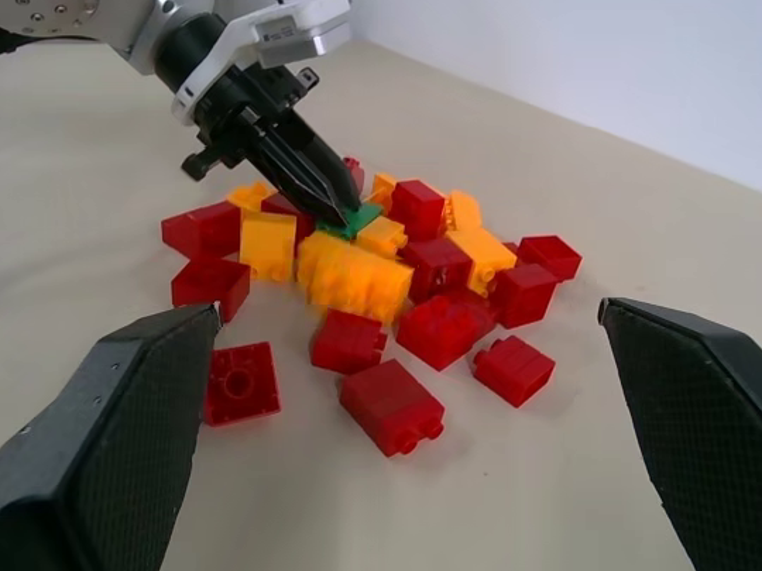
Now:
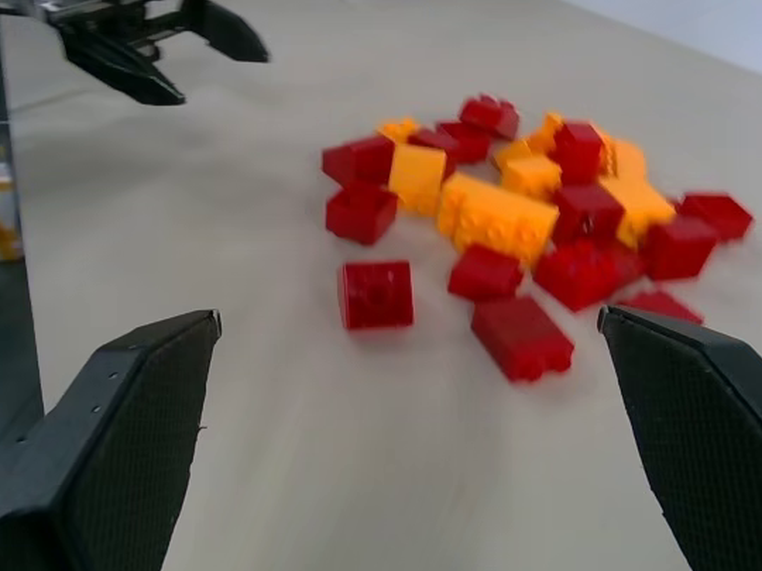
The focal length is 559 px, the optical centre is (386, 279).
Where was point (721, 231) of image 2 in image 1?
[557, 273]
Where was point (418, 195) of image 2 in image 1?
[271, 263]
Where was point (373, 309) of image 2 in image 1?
[235, 398]
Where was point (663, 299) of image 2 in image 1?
[518, 344]
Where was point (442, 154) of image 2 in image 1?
[293, 218]
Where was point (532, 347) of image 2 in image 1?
[405, 416]
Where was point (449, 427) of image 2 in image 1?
[330, 518]
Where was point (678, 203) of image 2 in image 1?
[517, 250]
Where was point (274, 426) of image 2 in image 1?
hidden
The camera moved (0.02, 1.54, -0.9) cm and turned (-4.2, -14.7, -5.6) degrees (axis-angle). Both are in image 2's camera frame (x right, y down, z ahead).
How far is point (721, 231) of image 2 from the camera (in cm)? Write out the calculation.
In image 1: (557, 273)
Lens distortion: small
Corrected for the turn = (557, 273) rotated by (4.2, 14.7, 5.6) degrees = (734, 255)
Shift in y = 255 - 231 = 24 px
Pixels from centre = 255 - 279 = -24 px
Depth = (focal length × move down - pixels from centre × move ahead) / shift = (559 × 1.54 - (-24) × (-0.9)) / 24 = (860.86 - 21.6) / 24 = 839.26 / 24 = 35.0 cm
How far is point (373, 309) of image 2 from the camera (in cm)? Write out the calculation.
In image 1: (235, 398)
Lens distortion: small
Corrected for the turn = (235, 398) rotated by (4.2, 14.7, 5.6) degrees = (374, 344)
Shift in y = 344 - 309 = 35 px
Pixels from centre = 344 - 279 = 65 px
Depth = (focal length × move down - pixels from centre × move ahead) / shift = (559 × 1.54 - 65 × (-0.9)) / 35 = (860.86 - (-58.5)) / 35 = 919.36 / 35 = 26.3 cm
